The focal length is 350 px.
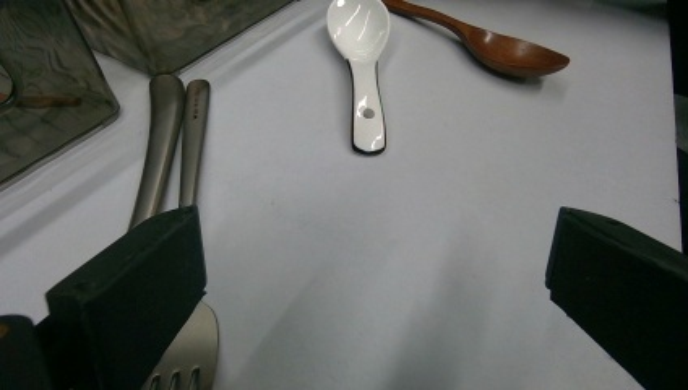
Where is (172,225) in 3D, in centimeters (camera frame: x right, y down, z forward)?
(-3.5, 0.6, 7.2)

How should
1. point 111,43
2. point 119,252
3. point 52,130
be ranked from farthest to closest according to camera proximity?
1. point 111,43
2. point 52,130
3. point 119,252

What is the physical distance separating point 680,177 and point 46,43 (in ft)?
0.999

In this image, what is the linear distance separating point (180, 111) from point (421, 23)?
18.8 cm

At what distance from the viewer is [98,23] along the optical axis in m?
0.195

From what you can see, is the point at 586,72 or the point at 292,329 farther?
the point at 586,72

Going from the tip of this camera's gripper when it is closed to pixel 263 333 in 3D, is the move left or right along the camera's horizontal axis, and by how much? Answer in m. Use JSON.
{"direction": "left", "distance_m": 0.038}

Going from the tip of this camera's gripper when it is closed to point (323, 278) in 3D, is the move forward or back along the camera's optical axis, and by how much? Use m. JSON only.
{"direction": "forward", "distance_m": 0.023}

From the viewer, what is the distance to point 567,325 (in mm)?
131

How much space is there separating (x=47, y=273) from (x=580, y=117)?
0.273 m

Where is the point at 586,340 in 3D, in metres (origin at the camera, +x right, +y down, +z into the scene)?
(0.089, 0.053, 0.128)

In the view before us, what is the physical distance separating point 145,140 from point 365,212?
11.6cm

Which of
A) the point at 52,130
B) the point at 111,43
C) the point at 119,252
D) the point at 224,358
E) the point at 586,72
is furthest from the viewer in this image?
the point at 586,72

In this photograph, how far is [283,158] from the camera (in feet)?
0.568

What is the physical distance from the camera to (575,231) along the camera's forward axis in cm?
7.5

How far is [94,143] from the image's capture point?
171mm

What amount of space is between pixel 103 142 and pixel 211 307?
107 mm

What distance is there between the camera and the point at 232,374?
113 millimetres

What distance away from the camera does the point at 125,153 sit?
0.553ft

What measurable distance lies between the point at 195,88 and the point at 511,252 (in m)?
0.182

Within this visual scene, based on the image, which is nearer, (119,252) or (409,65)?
(119,252)

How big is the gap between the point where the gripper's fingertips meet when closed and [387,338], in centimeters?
4.5

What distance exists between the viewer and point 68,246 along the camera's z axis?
137 mm

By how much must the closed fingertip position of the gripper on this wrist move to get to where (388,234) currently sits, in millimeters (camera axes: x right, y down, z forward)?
(9, 10, 36)

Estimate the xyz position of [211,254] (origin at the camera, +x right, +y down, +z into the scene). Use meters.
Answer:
(-0.052, 0.023, 0.139)

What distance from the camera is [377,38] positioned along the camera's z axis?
0.745 feet
